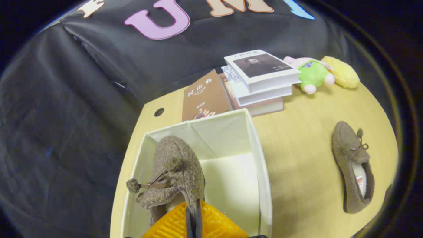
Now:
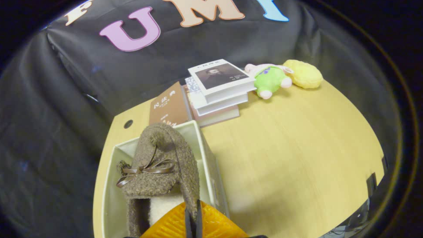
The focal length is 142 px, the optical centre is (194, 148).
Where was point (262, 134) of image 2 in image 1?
[306, 132]
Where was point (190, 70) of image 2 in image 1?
[226, 58]
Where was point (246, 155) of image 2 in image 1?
[290, 154]
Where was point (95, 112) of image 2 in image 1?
[123, 99]
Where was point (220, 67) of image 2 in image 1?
[259, 57]
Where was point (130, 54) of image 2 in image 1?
[160, 42]
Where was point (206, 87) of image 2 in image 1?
[248, 75]
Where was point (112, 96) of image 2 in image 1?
[142, 83]
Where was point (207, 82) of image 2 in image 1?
[248, 70]
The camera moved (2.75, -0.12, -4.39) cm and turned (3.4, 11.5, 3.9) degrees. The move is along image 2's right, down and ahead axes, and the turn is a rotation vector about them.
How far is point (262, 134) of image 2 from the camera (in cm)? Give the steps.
Same point in image 1: (306, 132)
Lens distortion: too large to triangulate
Depth by eye ≈ 37.9 cm
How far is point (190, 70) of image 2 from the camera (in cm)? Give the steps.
Same point in image 1: (226, 58)
Lens distortion: too large to triangulate
Depth by eye ≈ 51.7 cm
